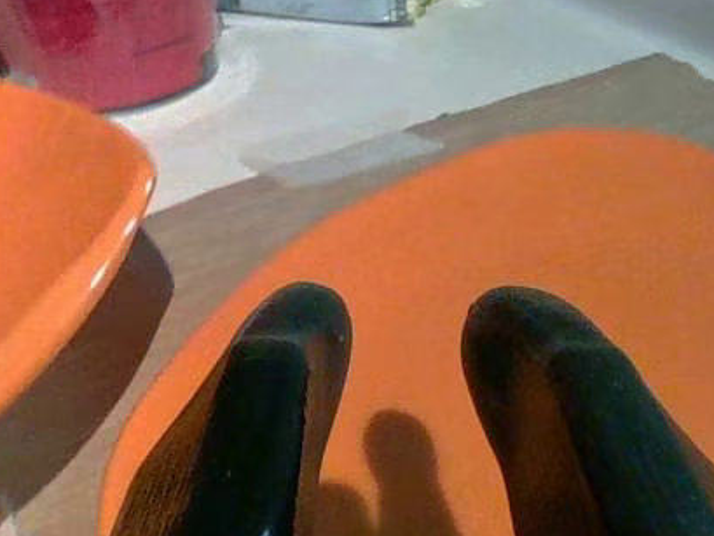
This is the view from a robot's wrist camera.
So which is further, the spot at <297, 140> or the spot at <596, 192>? the spot at <297, 140>
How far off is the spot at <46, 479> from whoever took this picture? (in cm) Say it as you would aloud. seventeen centimetres
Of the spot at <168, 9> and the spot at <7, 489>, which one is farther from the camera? the spot at <168, 9>
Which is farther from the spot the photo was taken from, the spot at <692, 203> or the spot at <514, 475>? the spot at <692, 203>
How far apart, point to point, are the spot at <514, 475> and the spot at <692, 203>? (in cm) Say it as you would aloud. seventeen centimetres
